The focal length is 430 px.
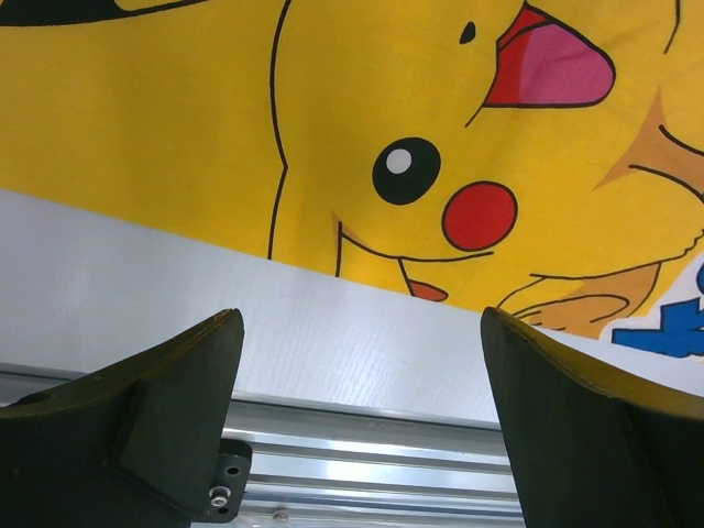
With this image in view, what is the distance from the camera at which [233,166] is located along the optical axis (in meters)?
0.173

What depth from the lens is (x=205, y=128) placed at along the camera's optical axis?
164mm

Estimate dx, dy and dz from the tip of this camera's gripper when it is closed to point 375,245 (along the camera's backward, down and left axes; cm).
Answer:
(-5.0, -2.8, -0.7)

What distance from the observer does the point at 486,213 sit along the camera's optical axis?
0.646 feet

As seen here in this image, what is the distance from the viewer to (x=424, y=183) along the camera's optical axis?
186mm

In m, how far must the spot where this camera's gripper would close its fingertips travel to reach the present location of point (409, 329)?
0.085

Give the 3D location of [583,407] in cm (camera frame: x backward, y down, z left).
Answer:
(-8.0, 2.7, -4.3)

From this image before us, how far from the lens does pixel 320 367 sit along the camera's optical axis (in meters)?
0.235

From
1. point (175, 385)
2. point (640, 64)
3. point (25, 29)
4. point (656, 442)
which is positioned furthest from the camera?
point (640, 64)

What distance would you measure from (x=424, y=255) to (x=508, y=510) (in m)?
0.251

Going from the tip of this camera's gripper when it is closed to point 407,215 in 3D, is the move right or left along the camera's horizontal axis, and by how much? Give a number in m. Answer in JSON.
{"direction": "right", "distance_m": 0.021}

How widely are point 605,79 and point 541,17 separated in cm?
3.9

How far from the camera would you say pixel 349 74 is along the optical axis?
16.0cm

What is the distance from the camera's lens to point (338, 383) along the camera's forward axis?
243 millimetres

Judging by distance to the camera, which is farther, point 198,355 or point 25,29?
point 25,29

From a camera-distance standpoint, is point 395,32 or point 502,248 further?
point 502,248

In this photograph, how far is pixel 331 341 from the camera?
0.227 meters

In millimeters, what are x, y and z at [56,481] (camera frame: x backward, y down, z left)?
(-62, 31, 44)

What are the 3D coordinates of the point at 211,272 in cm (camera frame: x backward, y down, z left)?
(-19.8, 0.3, 6.7)

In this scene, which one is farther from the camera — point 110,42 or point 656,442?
point 110,42

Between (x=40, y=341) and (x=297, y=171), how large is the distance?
0.153 m

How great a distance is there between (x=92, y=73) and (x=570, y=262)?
0.222m

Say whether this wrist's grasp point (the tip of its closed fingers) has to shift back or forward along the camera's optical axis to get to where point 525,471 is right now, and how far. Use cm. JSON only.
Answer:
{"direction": "back", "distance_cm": 4.0}

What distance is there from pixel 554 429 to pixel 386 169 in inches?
4.74

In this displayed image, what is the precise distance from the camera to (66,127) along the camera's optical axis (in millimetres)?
158

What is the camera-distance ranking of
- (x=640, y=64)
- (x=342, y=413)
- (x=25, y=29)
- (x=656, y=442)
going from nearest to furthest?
(x=656, y=442) < (x=25, y=29) < (x=640, y=64) < (x=342, y=413)

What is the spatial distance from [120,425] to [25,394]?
0.630ft
